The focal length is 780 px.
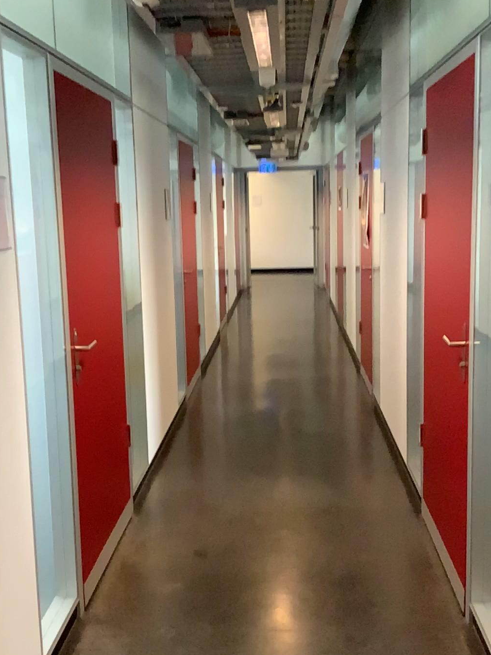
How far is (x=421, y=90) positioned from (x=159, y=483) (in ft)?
8.53

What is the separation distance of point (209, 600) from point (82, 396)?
3.22 feet

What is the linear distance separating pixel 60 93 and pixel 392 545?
2.46m

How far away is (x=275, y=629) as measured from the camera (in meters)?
2.97

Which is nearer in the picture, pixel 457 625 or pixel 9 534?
pixel 9 534

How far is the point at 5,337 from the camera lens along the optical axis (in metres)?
2.28

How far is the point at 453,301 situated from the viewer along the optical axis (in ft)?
10.2

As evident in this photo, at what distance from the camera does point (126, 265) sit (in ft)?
13.2

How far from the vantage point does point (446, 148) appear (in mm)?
3118

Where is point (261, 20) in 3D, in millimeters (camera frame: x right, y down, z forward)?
(62, -1233, 3099)

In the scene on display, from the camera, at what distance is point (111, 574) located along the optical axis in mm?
3408

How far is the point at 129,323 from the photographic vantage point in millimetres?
4073

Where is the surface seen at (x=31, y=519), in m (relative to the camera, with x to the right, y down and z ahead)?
(-0.73, 0.65, 2.64)

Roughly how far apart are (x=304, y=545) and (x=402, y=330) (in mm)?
1373

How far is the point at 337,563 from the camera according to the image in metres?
3.48

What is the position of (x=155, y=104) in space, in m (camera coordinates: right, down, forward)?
(-0.55, -1.37, 4.72)

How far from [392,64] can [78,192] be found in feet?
7.46

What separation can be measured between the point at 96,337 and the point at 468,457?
1.59 m

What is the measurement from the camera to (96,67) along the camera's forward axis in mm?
3685
